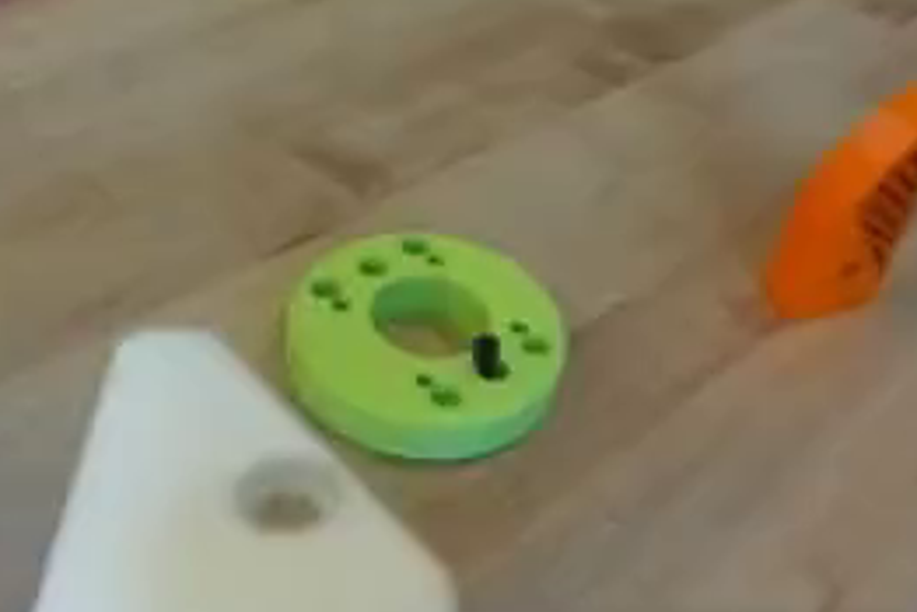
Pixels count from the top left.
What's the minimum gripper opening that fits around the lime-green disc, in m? Roughly 0.085 meters
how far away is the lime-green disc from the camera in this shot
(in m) Roughly 0.419 meters
